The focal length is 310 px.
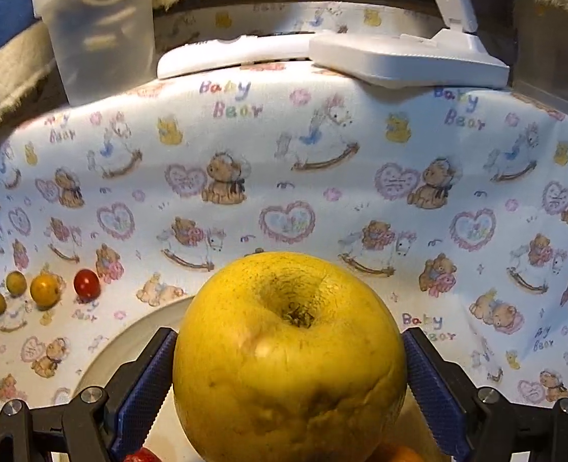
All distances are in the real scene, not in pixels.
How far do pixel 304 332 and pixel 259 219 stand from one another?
4.90 inches

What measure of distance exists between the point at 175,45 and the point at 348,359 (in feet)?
0.952

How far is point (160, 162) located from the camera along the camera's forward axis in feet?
0.601

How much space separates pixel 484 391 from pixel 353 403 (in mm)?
39

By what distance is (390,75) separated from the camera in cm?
13.3

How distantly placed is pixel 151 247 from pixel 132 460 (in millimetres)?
156

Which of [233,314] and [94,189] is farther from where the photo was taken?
[94,189]

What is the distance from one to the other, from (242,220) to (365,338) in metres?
0.135

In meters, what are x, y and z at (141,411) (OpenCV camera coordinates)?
(-0.041, 0.051, 0.072)

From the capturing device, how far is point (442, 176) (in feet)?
0.570

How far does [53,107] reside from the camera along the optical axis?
0.202 metres

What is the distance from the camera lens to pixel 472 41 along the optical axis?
15.9 cm

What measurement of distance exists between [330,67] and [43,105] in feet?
0.798

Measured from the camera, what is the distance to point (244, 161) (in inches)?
7.10

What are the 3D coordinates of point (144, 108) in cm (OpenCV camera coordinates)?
(-8.4, -7.4, 16.5)

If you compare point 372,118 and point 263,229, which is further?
point 263,229

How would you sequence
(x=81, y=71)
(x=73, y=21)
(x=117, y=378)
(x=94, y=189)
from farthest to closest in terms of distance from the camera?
(x=94, y=189) > (x=81, y=71) > (x=73, y=21) > (x=117, y=378)

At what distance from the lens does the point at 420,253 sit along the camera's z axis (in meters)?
0.207

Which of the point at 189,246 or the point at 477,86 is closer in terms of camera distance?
the point at 477,86

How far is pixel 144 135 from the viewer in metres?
0.172

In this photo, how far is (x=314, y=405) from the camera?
7.4cm

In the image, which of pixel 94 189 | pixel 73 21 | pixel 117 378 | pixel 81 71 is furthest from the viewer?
pixel 94 189

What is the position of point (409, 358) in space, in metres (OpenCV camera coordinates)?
(0.044, 0.045, 0.097)
